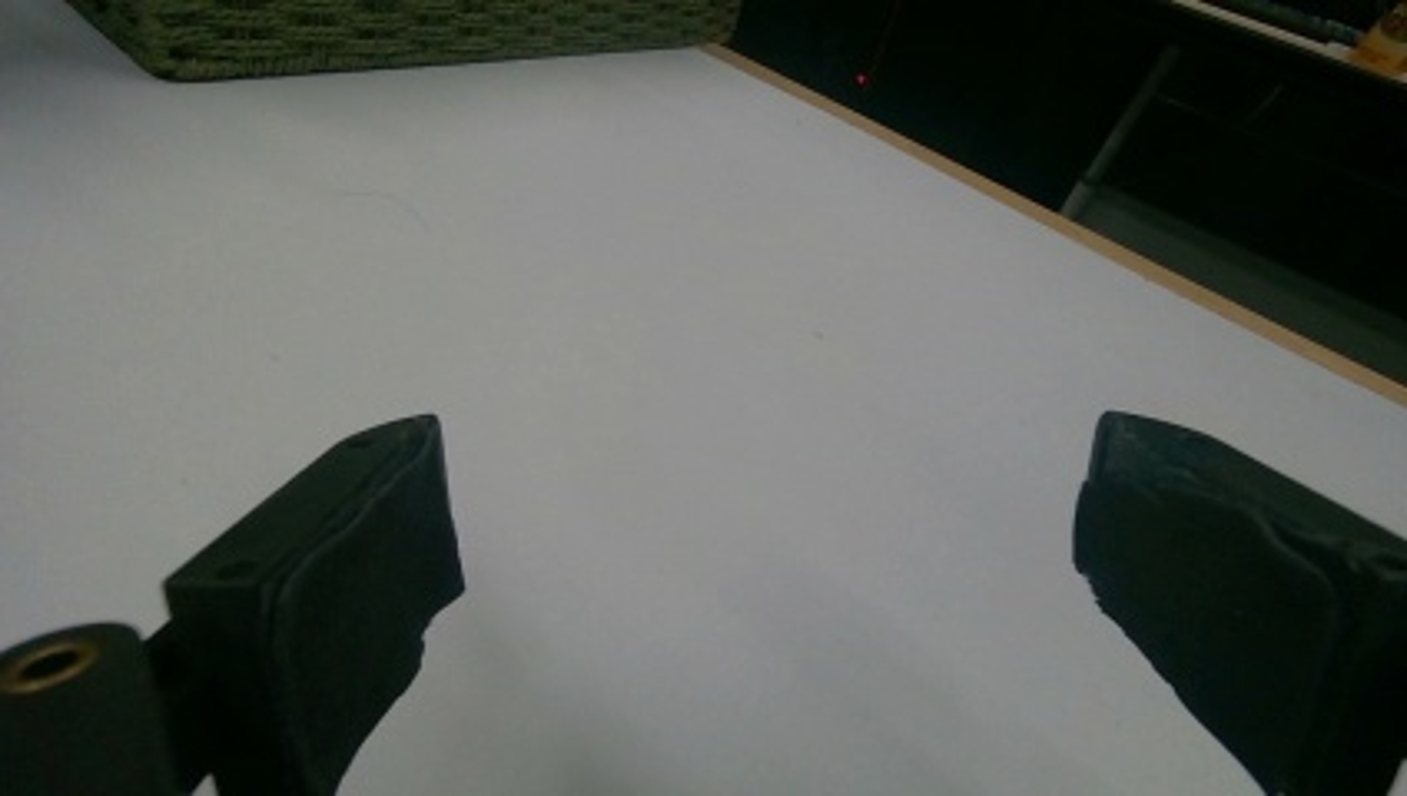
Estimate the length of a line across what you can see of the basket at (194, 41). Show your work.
Physical span ≈ 34.5 cm
Edge pixels: (114, 39), (718, 39)
Apparent span = 718 − 114 = 604 px
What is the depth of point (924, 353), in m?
0.271
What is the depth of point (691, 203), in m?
0.316
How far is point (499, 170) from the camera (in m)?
0.294
